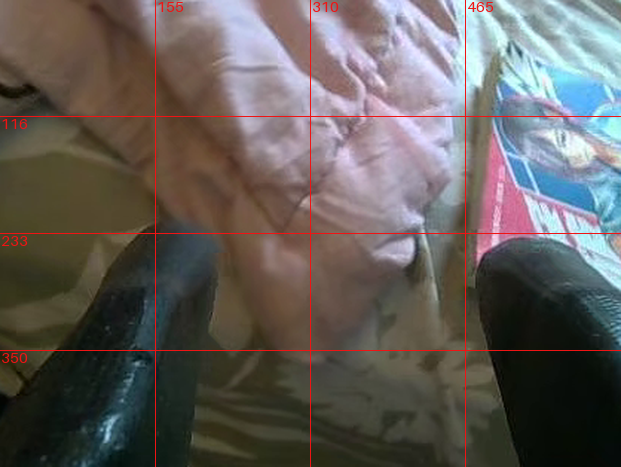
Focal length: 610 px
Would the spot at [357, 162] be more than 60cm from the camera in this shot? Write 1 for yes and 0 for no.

0

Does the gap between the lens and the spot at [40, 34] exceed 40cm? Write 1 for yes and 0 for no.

0

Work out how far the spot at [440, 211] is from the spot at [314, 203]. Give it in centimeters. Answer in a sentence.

It's about 7.2cm.

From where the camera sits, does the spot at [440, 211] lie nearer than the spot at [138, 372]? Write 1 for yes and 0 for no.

0

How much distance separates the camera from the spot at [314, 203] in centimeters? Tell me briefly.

22.7cm, roughly.

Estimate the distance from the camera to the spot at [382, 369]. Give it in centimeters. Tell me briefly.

Roughly 26.2cm.

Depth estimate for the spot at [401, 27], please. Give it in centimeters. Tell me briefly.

Roughly 29.7cm.

